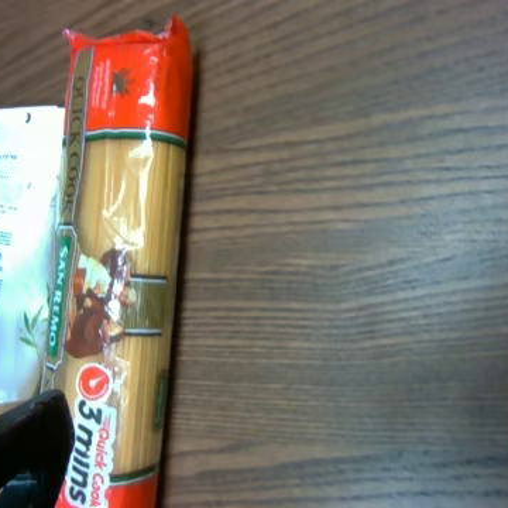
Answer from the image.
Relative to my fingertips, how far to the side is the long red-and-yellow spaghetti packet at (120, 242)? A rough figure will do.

Left by 0.09 m

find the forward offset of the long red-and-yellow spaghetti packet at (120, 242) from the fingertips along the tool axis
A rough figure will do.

~0.15 m

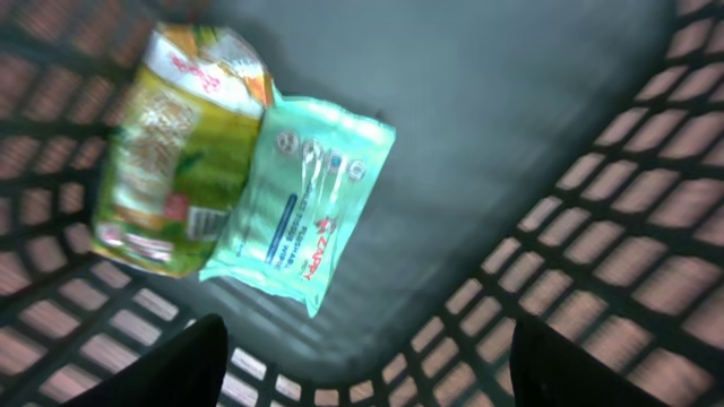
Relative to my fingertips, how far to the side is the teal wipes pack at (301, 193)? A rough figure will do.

Left by 0.04 m

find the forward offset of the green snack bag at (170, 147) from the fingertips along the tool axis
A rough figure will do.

~0.12 m

